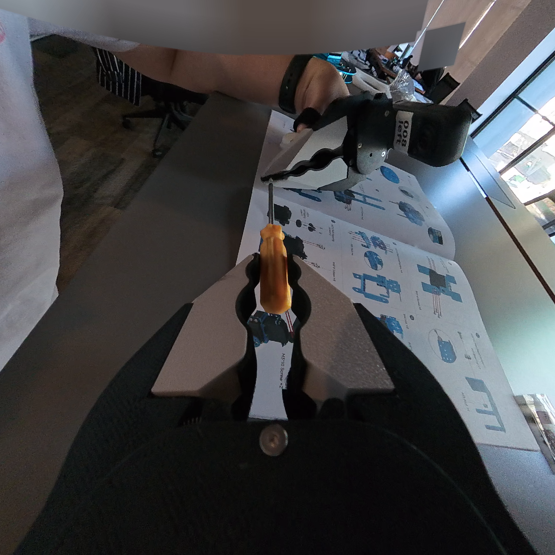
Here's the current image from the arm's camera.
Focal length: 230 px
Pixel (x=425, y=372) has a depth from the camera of 6.8 centimeters.
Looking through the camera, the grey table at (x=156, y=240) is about 17.6 centimeters away.
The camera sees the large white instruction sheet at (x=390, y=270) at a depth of 25.4 centimeters.
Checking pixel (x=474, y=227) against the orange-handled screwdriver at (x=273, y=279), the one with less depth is the orange-handled screwdriver at (x=273, y=279).
